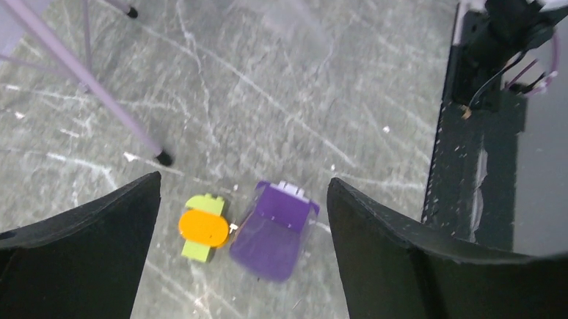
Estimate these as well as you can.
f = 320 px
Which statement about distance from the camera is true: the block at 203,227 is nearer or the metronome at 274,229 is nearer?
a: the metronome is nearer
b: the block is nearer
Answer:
a
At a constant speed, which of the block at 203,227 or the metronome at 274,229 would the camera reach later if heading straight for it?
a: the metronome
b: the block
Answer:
b
